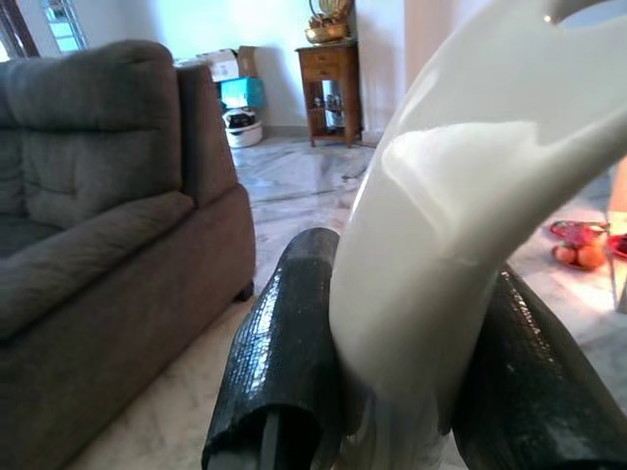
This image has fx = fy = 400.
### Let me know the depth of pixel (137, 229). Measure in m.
0.957 metres.

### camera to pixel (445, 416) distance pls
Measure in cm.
6.4 centimetres.

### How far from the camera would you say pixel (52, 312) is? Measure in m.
0.839 metres.

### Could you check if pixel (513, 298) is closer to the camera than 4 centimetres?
No.

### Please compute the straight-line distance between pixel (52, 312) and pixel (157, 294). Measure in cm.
23.1 centimetres.

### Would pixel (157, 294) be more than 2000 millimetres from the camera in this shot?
No.

